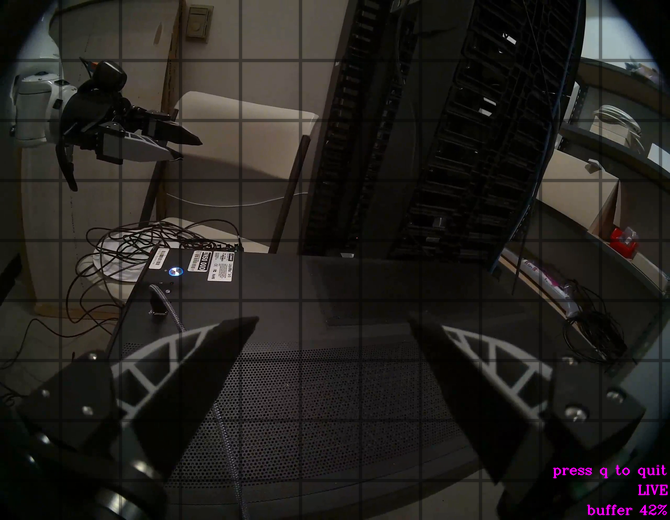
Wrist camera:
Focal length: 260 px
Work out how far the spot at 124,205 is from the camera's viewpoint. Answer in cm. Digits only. 83.3
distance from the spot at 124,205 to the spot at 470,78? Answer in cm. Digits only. 108.8
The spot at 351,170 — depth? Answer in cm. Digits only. 106.2
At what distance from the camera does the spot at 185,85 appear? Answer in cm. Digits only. 84.9
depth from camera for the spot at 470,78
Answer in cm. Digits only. 34.6
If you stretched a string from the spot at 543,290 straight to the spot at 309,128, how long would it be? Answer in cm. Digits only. 127.0
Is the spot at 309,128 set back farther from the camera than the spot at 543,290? no
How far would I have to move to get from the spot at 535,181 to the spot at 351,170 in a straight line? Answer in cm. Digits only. 70.3
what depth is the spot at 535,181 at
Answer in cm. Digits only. 48.7
